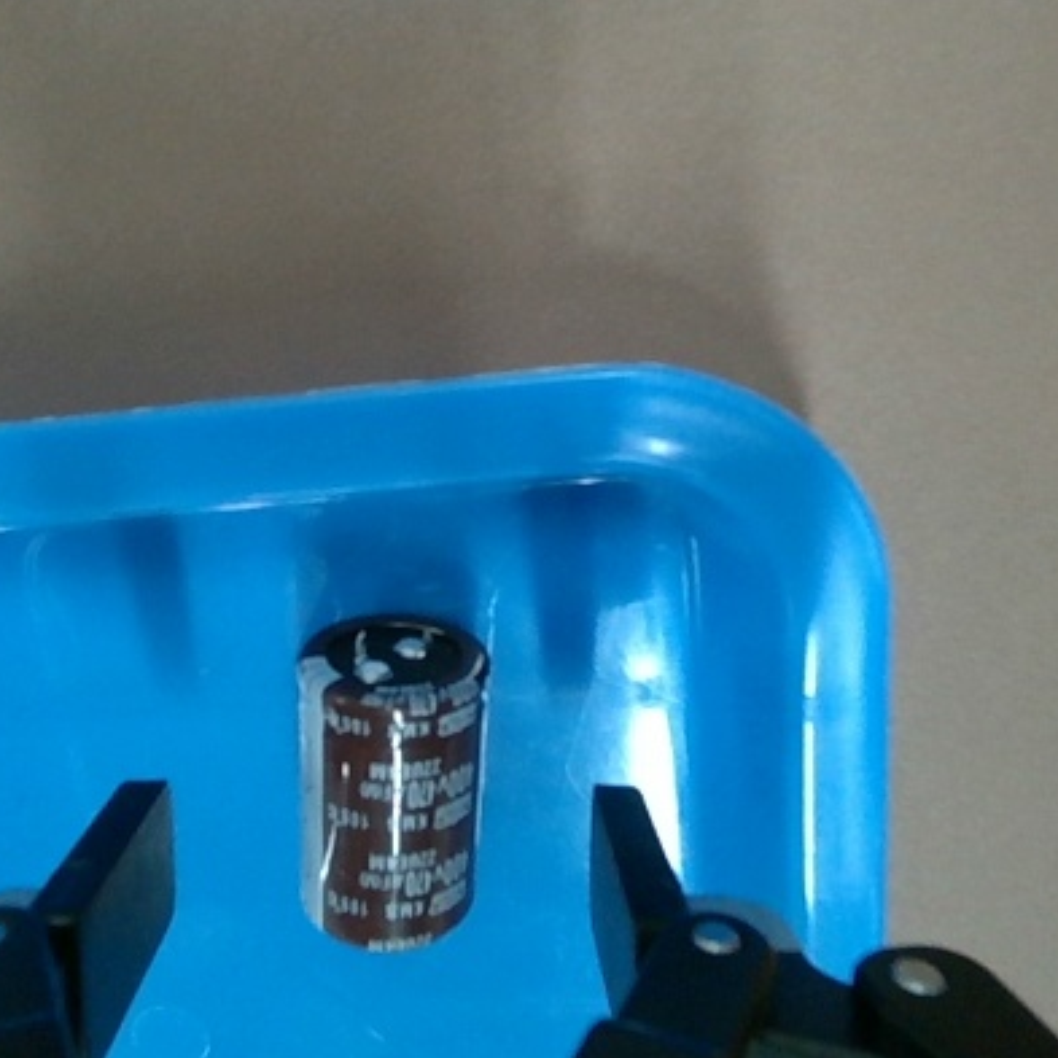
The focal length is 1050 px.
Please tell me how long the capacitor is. 0.053 meters
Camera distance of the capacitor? 0.156 meters
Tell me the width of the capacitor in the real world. 0.027 meters
